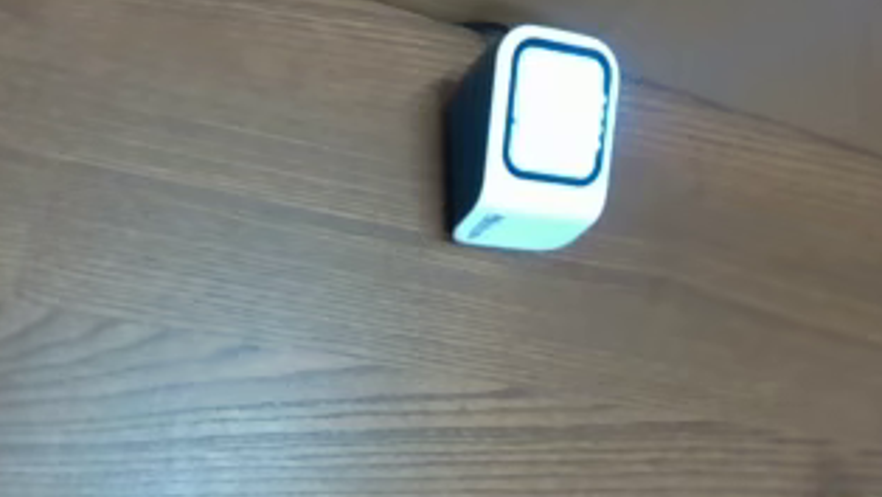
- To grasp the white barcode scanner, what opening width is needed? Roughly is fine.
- about 4 inches
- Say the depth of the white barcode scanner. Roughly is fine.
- about 22 inches
